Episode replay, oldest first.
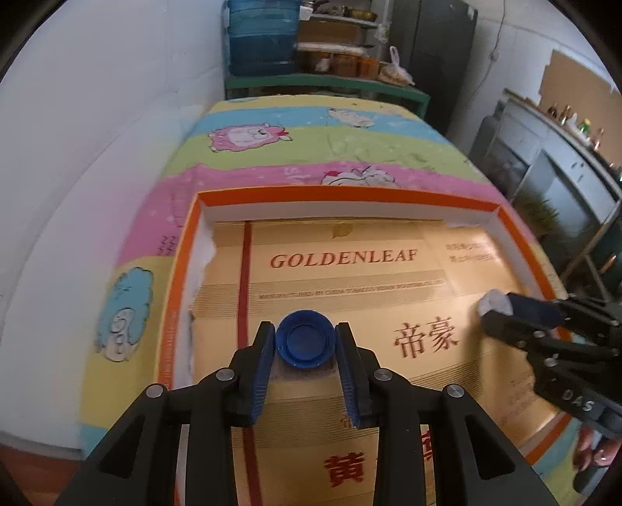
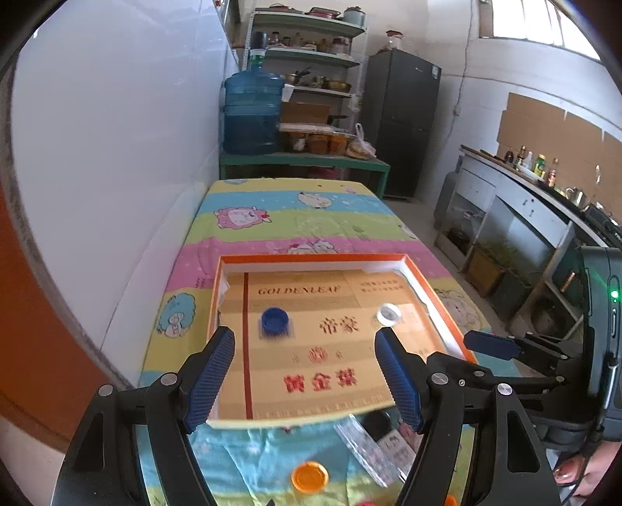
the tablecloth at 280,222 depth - 49.9 cm.
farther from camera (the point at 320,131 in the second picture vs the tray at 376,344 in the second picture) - The point at 320,131 in the second picture.
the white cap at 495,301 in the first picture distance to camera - 14.0 cm.
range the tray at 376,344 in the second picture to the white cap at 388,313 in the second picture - 20.8 cm.
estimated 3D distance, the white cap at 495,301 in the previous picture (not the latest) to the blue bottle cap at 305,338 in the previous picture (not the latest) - 14.5 cm.
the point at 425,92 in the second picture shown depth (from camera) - 154.8 cm.
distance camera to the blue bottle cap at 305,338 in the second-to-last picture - 12.2 cm.
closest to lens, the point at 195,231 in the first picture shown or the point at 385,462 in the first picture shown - The point at 385,462 in the first picture shown.
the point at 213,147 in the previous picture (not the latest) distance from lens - 28.0 cm.
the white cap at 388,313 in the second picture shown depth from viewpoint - 30.7 cm.
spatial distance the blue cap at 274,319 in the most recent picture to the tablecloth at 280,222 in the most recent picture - 27.6 cm.
